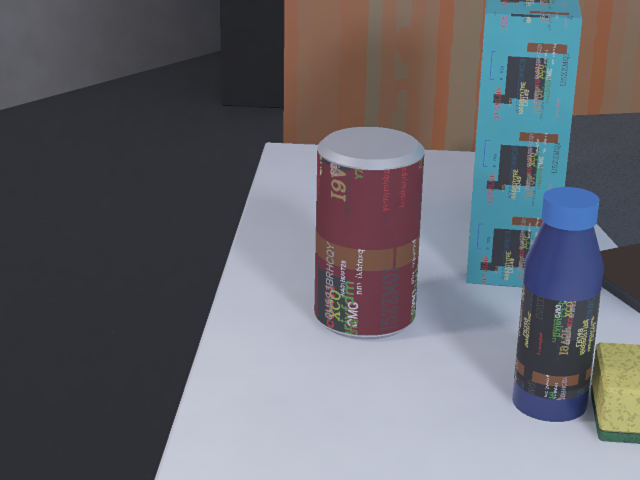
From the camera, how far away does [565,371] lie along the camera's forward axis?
73.8cm

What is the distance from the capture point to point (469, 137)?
141.6 cm

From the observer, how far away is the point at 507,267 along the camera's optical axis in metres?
0.901

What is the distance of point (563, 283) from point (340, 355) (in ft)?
0.537

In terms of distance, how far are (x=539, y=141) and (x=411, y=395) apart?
19.9 cm

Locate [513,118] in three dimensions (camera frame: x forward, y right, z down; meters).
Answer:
(0.857, 0.126, -0.079)

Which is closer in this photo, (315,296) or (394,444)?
(394,444)

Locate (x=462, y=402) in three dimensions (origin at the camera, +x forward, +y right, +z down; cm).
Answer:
(76.9, 8.3, 9.5)

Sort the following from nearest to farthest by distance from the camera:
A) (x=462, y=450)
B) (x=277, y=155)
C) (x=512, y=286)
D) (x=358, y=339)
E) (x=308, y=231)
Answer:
(x=462, y=450)
(x=358, y=339)
(x=512, y=286)
(x=308, y=231)
(x=277, y=155)

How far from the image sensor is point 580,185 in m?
1.078

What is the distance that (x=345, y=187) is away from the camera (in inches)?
31.19

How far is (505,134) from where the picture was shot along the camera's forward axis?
86.2 cm

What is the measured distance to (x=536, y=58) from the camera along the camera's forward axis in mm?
839

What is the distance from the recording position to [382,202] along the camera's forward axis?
0.793m

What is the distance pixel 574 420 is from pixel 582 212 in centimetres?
12.8

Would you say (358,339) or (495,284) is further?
(495,284)

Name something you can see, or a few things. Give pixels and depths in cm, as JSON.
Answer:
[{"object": "bottle", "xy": [559, 309], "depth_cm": 72.2}, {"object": "box", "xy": [520, 130], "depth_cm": 86.0}]

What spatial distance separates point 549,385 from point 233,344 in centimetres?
20.3
